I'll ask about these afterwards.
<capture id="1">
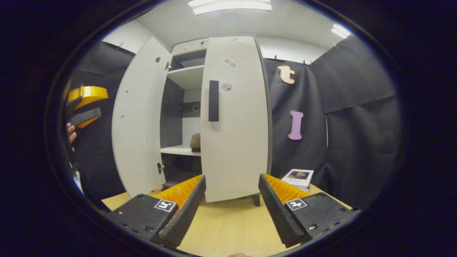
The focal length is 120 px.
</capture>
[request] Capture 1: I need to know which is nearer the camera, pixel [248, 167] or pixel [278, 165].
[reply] That's pixel [248, 167].
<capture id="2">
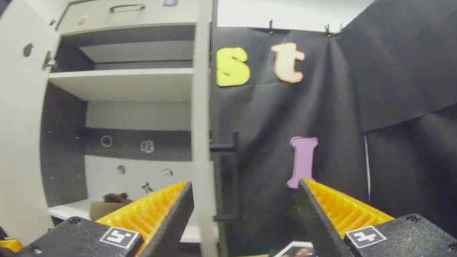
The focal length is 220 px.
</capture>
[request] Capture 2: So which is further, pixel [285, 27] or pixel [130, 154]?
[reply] Pixel [285, 27] is the more distant one.
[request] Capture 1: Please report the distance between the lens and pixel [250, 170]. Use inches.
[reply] It's 15.3 inches away.
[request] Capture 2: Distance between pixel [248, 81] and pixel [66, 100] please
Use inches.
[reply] ~33.7 inches
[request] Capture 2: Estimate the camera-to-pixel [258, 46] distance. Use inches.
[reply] The camera is 44.7 inches from pixel [258, 46].
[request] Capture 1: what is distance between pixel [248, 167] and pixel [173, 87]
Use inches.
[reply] Approximately 24.8 inches.
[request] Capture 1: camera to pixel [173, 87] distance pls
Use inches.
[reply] It's roughly 23.0 inches from the lens.
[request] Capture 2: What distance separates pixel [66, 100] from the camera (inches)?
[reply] About 22.3 inches from the camera.
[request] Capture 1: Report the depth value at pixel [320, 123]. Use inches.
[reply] That's 34.1 inches.
